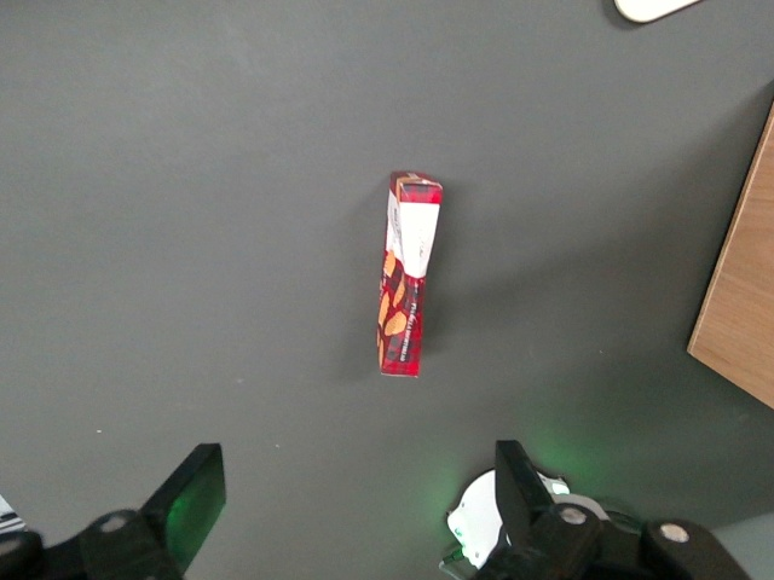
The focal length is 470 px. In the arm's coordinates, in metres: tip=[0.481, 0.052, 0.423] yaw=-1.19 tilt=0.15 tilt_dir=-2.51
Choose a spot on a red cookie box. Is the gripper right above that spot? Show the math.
Red cookie box: pixel (409, 272)
Going straight down, the gripper lands at: (364, 230)
Offset right in the image: about 0.045 m
Offset up in the image: about -0.025 m
Image right, in the arm's axes = (cos(yaw), sin(yaw)) = (cos(-1.19), sin(-1.19)) = (0.372, -0.928)
Image up, in the arm's axes = (-sin(yaw), cos(yaw)) = (0.928, 0.372)
Move = offset right * image right + offset up * image up = 0.045 * (0.372, -0.928) + (-0.025) * (0.928, 0.372) = (-0.006, -0.051) m
Target = tip + move = (0.481, 0.052) + (-0.006, -0.051) = (0.475, 0.001) m
Length of the move = sqrt((-0.006)^2 + (-0.051)^2) = 0.051 m
Lined up (within 0.02 m)? 0.051 >= 0.02, so no
